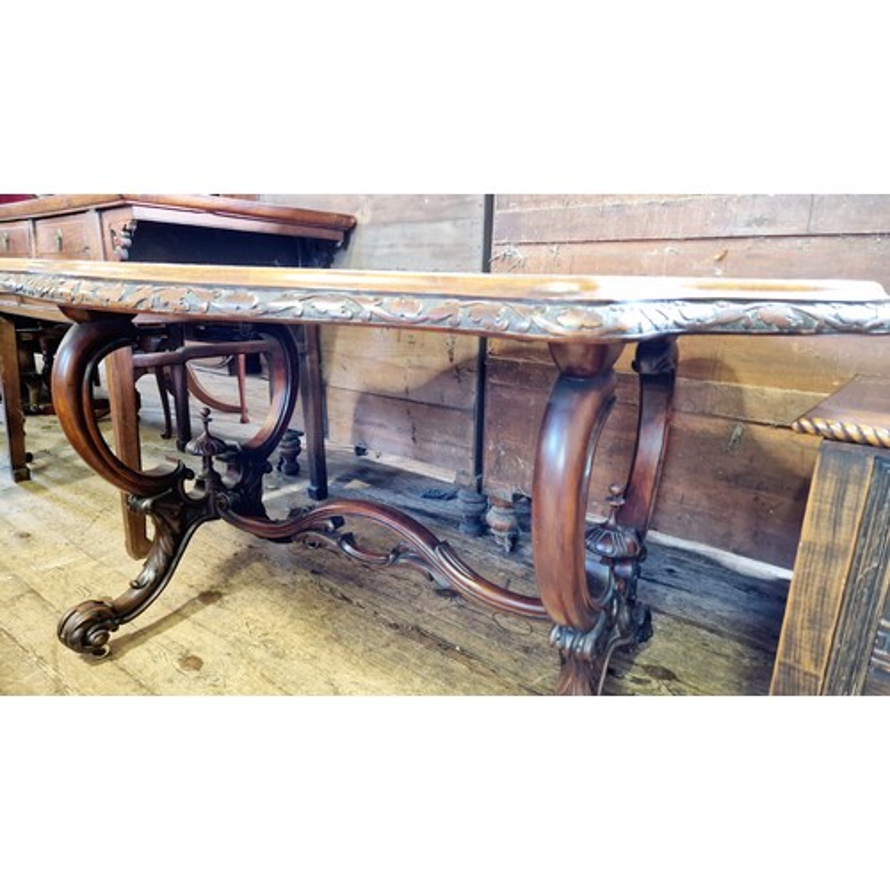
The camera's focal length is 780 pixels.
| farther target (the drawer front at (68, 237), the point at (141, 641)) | the drawer front at (68, 237) |
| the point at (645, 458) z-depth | 149 cm |
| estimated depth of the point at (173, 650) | 156 cm |
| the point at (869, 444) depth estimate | 111 cm |
